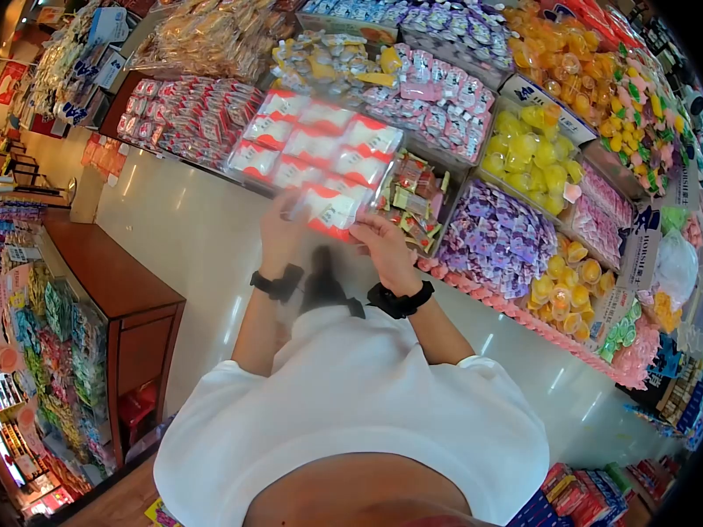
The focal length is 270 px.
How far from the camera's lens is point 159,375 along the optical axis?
1596 mm

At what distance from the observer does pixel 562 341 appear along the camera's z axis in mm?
580

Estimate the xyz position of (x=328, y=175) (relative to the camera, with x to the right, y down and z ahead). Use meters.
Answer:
(-0.048, -0.189, 0.556)

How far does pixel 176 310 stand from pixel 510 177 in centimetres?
190.4

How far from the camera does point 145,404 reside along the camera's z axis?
1.59 metres

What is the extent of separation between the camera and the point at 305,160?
22.00 inches

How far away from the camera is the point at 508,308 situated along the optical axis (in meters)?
0.61

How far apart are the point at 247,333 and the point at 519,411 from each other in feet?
1.34

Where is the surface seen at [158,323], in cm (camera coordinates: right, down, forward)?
(-126.6, 40.2, 141.7)

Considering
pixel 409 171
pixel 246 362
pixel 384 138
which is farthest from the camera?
pixel 409 171

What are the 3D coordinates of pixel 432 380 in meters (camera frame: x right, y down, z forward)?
(0.096, 0.135, 0.283)

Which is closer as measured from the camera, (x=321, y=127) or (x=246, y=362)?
(x=246, y=362)

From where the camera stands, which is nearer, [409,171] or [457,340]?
[457,340]

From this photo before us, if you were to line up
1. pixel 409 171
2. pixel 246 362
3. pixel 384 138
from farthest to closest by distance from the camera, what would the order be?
pixel 409 171, pixel 384 138, pixel 246 362

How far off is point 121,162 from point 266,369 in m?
2.41

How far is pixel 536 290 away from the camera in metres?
0.60

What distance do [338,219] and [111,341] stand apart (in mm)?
1438

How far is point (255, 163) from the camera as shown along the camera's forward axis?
0.57 m

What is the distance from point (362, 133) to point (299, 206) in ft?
0.74

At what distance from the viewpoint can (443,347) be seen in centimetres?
40.8

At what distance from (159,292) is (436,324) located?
1611mm

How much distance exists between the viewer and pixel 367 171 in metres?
0.55
